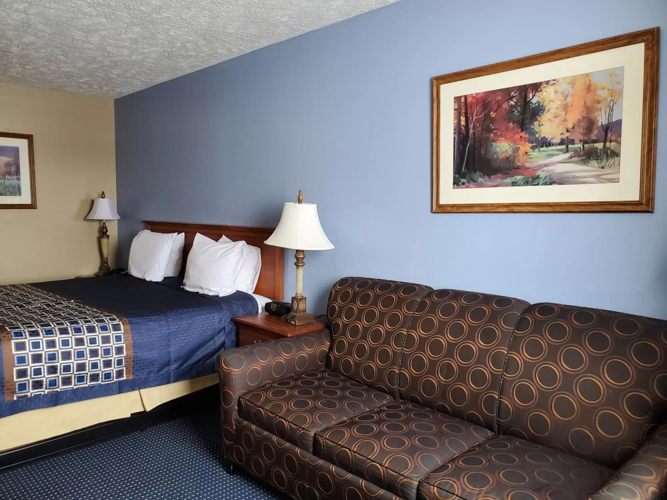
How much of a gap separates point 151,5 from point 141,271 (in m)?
2.07

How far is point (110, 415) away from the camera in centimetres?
253

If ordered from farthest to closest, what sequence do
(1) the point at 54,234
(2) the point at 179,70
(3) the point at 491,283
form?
(1) the point at 54,234, (2) the point at 179,70, (3) the point at 491,283

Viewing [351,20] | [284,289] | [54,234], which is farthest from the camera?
[54,234]

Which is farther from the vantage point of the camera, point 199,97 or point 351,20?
point 199,97

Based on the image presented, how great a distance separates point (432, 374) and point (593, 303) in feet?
2.36

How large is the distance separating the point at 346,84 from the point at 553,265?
5.07ft

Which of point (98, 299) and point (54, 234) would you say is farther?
point (54, 234)

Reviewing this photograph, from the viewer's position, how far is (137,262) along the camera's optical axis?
3928mm

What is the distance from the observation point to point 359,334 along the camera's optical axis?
238 centimetres

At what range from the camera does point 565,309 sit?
1863 millimetres

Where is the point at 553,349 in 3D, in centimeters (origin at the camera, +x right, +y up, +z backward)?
(82, -37, -177)

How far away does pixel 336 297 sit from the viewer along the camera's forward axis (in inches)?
102

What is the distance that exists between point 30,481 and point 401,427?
5.78 feet

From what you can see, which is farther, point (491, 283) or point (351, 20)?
point (351, 20)

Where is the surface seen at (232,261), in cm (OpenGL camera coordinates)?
(-68, -8, -319)

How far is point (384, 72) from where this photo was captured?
2.59 metres

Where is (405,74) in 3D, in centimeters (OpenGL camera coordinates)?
(38, 93, -250)

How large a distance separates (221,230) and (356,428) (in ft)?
7.42

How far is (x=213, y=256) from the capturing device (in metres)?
3.25

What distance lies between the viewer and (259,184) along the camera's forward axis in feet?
11.1

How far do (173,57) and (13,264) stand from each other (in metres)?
2.60

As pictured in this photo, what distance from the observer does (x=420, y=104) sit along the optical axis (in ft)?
8.03
